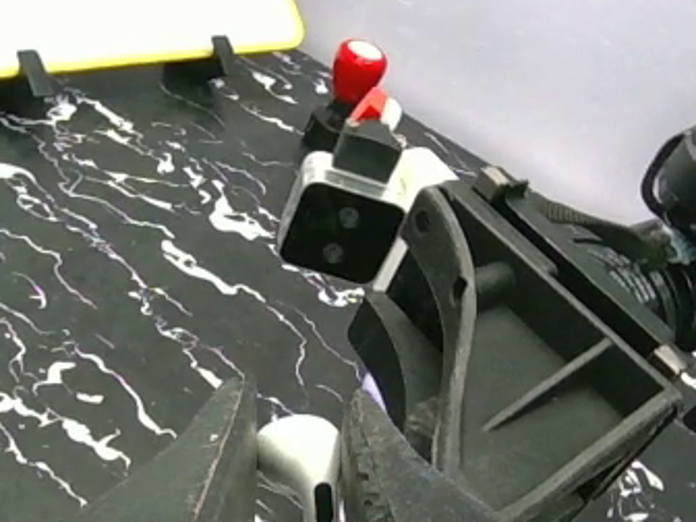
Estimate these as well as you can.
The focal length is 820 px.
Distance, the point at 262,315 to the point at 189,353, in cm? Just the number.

5.2

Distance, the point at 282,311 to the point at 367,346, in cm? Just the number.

16.4

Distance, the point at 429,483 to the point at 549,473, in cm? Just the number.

11.9

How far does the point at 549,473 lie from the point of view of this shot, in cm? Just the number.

20.6

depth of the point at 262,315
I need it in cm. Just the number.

43.8

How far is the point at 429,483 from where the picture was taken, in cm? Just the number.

9.8

